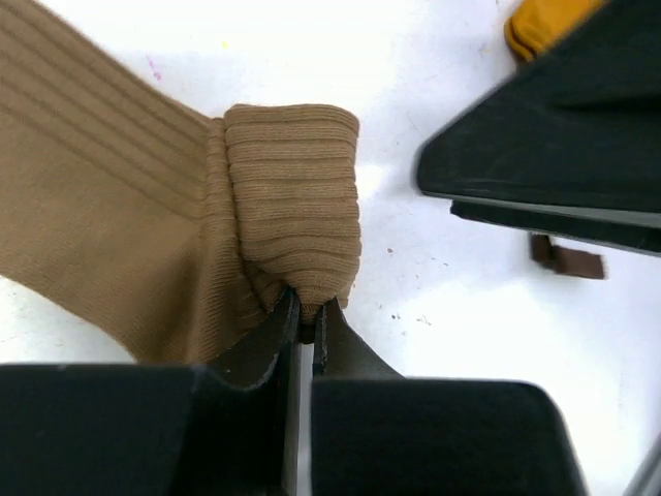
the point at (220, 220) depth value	143 mm.
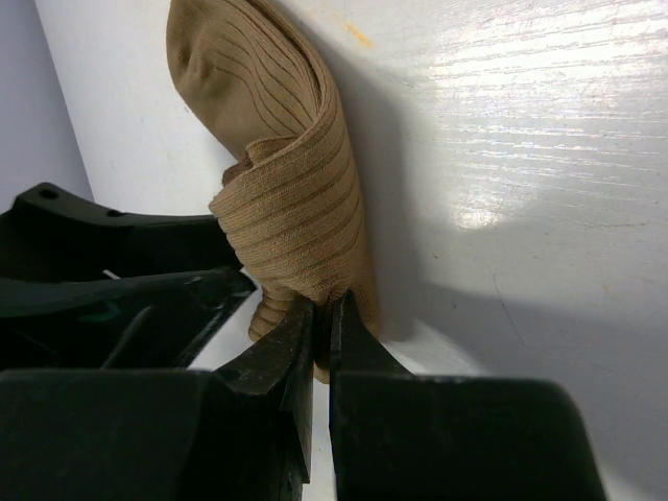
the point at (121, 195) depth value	474 mm.
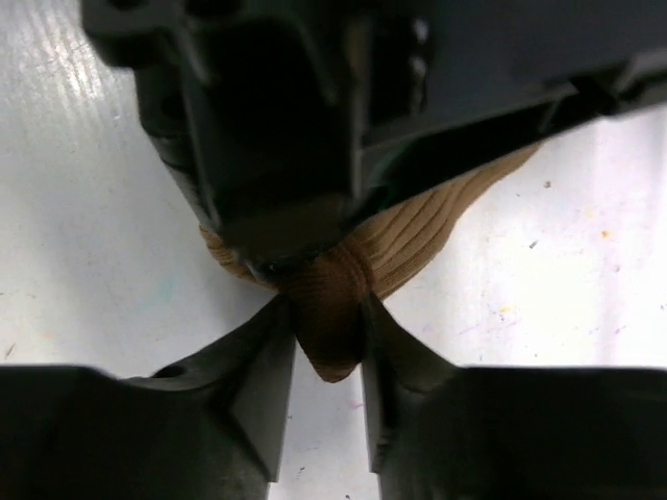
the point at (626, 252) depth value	192 mm.
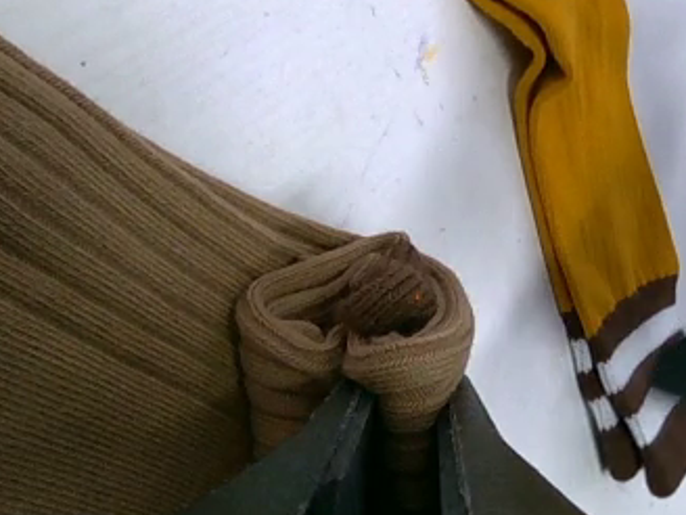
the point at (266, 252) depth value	155 mm.
